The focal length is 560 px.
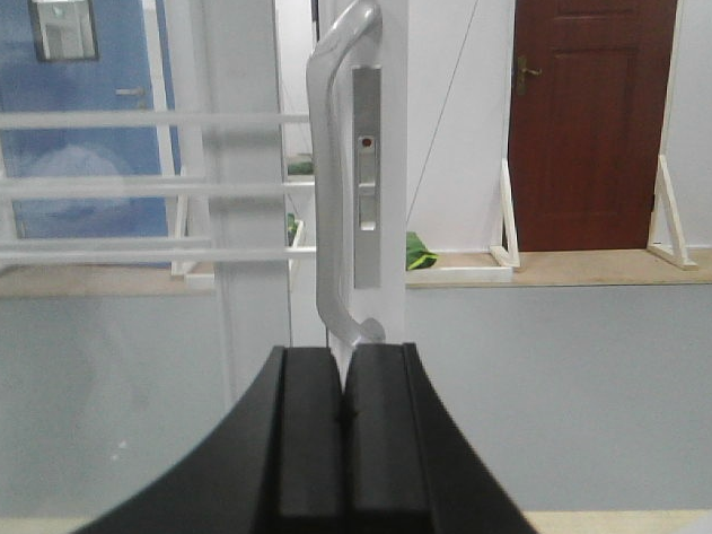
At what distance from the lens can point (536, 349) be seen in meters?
2.19

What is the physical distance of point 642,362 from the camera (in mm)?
2064

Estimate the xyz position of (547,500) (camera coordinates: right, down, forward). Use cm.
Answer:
(46.6, 56.8, 141.2)

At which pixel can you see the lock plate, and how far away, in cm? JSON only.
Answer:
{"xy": [367, 165], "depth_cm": 50.8}

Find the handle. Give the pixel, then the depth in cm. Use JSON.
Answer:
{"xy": [327, 165], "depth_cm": 47.3}

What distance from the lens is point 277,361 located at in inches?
4.18

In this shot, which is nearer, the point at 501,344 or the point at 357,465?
the point at 357,465

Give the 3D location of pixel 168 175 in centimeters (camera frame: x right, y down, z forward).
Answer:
(-18.0, -8.8, 53.1)

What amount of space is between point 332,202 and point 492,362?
1722mm

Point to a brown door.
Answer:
[587,119]

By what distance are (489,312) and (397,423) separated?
2.52 metres

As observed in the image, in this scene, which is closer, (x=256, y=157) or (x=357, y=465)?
(x=357, y=465)

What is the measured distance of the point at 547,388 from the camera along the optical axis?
1.91 m

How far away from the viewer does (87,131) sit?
0.52 meters

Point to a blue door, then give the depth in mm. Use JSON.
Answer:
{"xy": [84, 107], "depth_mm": 514}

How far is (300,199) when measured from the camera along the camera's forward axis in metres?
0.52

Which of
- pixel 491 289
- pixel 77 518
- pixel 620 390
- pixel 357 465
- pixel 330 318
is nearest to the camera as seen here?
pixel 357 465

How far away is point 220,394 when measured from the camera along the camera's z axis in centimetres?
59.0

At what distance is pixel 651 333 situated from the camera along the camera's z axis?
229.2 centimetres

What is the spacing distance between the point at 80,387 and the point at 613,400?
1.68m

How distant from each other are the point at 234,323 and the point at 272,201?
129 mm
